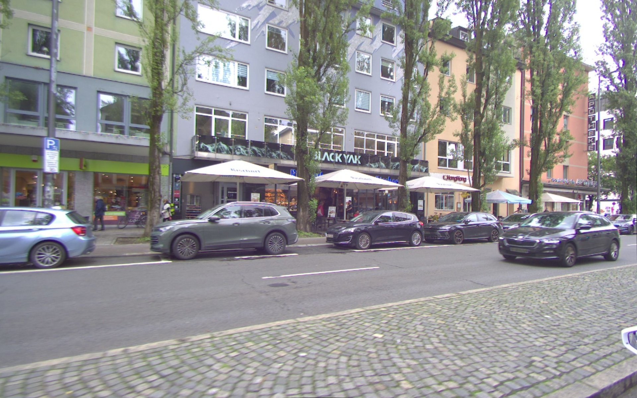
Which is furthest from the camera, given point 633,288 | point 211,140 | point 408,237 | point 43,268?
point 211,140

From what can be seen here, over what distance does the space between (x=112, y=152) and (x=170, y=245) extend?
1153cm

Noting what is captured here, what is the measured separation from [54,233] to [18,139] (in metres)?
11.3

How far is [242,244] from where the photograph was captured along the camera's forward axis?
32.7ft

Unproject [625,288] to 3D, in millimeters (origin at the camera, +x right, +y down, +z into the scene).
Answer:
(5066, 1388, 5424)

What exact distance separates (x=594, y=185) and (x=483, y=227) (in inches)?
1340

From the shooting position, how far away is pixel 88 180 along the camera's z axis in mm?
17091

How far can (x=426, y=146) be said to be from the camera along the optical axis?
28987 mm

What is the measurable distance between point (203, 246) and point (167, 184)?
1114 cm

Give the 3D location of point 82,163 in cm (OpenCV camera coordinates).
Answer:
(-1202, -185, 1644)

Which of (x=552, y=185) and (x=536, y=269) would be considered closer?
(x=536, y=269)

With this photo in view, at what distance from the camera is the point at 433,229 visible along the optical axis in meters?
14.8

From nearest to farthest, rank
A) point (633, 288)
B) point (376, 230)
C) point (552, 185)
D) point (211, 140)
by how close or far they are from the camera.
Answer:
1. point (633, 288)
2. point (376, 230)
3. point (211, 140)
4. point (552, 185)

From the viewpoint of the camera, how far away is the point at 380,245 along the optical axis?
12619 mm

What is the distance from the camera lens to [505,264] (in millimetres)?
8580

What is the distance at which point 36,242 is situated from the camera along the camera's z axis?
7754 millimetres

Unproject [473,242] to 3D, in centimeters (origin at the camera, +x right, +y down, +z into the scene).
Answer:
(677, 174, 1448)

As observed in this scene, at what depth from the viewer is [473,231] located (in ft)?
50.2

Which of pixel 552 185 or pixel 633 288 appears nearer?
pixel 633 288

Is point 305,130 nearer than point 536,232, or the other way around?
point 536,232

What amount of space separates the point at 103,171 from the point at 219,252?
1168 centimetres

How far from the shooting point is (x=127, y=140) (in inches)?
641

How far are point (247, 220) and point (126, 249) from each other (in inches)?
162
